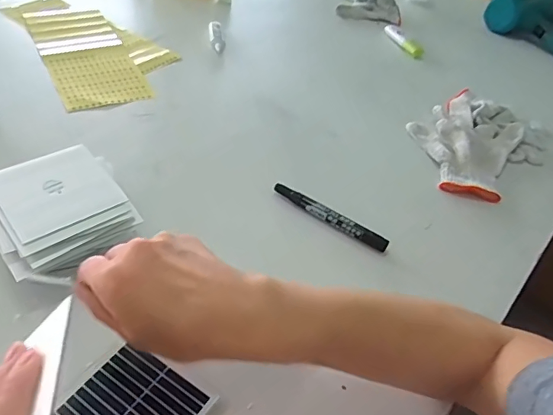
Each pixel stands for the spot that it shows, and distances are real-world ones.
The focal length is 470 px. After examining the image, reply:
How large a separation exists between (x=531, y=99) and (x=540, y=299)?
76.0cm

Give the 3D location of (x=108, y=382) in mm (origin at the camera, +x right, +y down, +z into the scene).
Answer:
(-122, 127, 345)

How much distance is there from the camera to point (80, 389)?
1.109 ft

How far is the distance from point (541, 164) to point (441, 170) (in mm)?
154

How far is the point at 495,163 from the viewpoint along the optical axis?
1.974 ft

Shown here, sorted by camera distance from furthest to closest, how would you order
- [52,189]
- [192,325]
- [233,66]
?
[233,66], [52,189], [192,325]

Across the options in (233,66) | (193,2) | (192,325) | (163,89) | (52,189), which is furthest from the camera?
(193,2)

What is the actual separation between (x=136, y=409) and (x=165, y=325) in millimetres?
108

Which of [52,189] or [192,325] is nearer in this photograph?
[192,325]

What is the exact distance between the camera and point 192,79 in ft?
2.25

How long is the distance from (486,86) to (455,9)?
19.1 cm

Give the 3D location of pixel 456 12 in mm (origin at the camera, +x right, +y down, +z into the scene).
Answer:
(386, -417, 1008)

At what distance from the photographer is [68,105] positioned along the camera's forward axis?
0.59m

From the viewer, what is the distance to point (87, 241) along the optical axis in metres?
0.39

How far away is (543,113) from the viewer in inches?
33.98

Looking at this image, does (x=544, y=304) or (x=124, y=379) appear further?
(x=544, y=304)

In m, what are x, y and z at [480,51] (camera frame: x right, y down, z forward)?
(0.415, -0.318, 0.961)

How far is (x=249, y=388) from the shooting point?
35.3 cm

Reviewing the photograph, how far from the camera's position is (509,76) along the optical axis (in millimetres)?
912

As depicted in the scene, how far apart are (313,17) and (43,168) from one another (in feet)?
2.21

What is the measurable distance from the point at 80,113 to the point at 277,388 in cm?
42.0

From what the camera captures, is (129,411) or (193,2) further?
(193,2)

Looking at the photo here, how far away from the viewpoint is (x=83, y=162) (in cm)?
43.2
